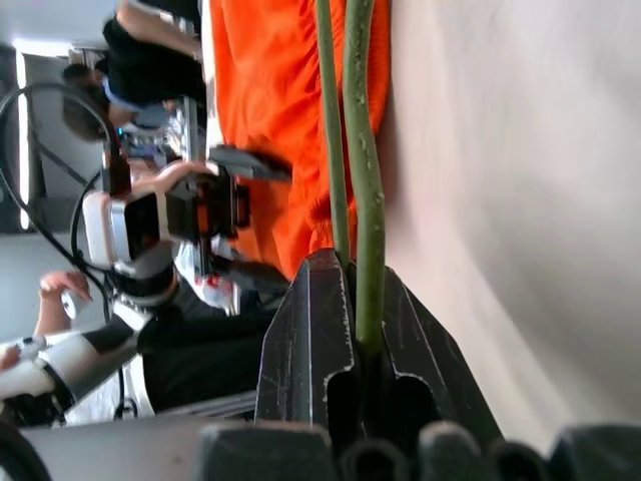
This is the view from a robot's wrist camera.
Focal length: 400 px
Taking depth into account, pixel (280, 275) and pixel (592, 358) are 20.7 cm apart.
The depth of pixel (592, 358) is 10.0 cm.
Along the camera's viewing axis, pixel (605, 314) is 9.7 cm out.
Looking through the camera, pixel (338, 323) is about 6.4 cm away.
The camera's distance to pixel (280, 275) is greater than its distance to pixel (498, 304) by 15.8 cm.
